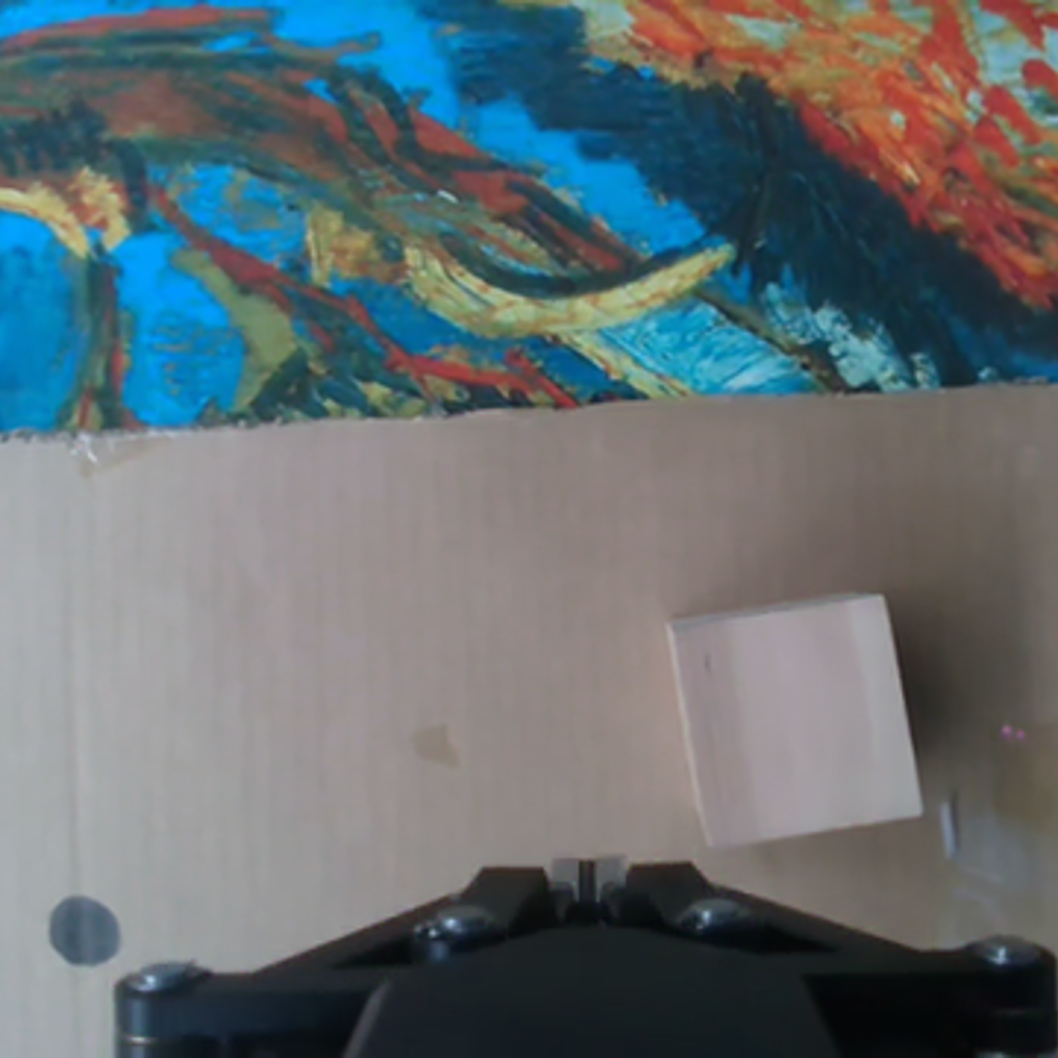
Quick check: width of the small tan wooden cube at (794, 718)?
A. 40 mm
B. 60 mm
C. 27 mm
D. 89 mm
B.
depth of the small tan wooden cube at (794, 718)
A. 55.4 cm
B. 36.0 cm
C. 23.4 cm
B.
